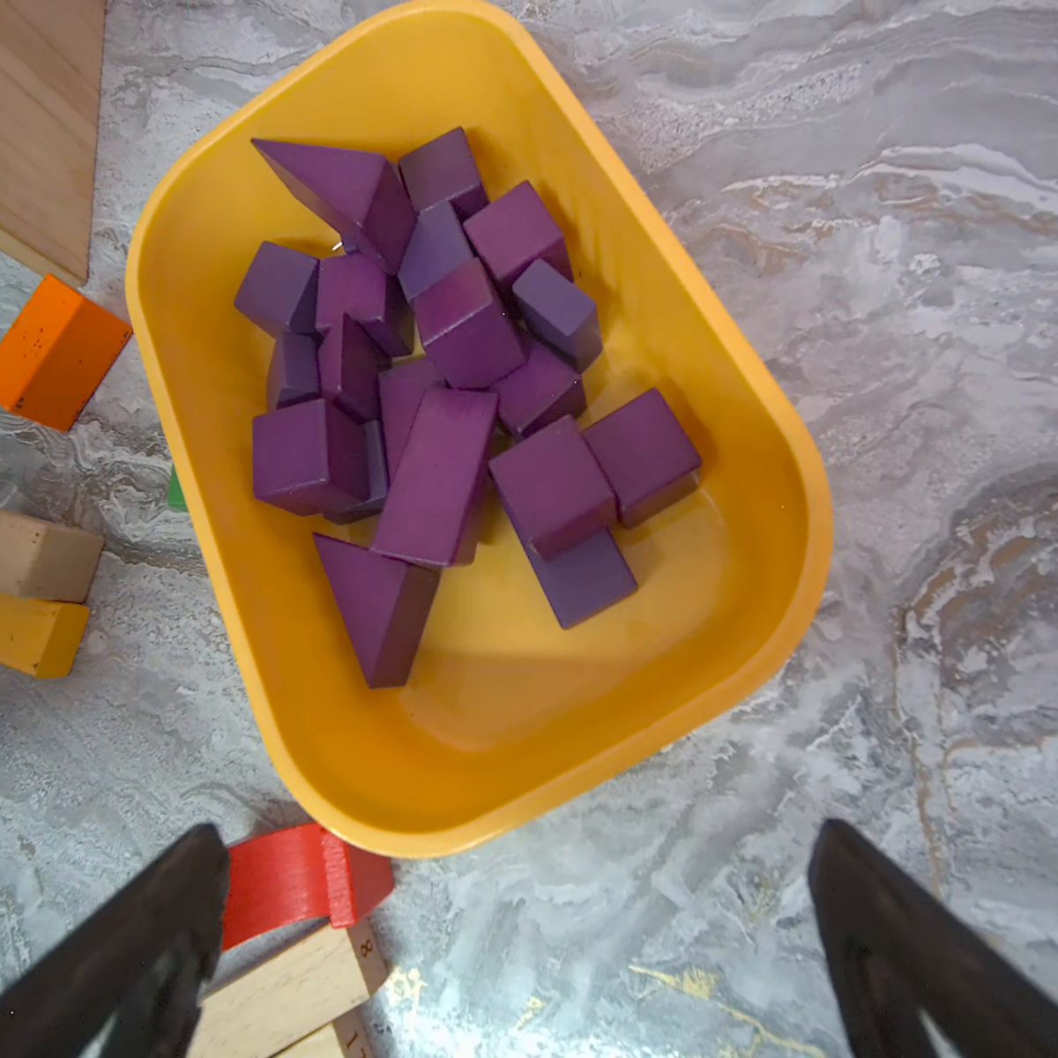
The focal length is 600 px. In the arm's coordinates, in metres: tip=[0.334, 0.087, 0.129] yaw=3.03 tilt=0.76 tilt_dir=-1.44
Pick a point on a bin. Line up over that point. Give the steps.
Bin: at (531, 731)
Going straight down, the gripper lands at: (560, 804)
Offset right in the picture ≈ -0.019 m
Offset up in the picture ≈ 0.013 m
Picture right, in the arm's axes = (cos(yaw), sin(yaw)) = (cos(3.03), sin(3.03)) = (-0.994, 0.111)
Picture up, in the arm's axes = (-sin(yaw), cos(yaw)) = (-0.111, -0.994)
Move = offset right × picture right + offset up × picture up = -0.019 × (-0.994, 0.111) + 0.013 × (-0.111, -0.994) = (0.017, -0.015) m
Target = tip + move = (0.334, 0.087) + (0.017, -0.015) = (0.351, 0.072) m
Distance to move = √(0.017² + (-0.015)²) = 0.023 m
Lined up to begin with (within 0.02 m)? 0.023 ≥ 0.02, so no
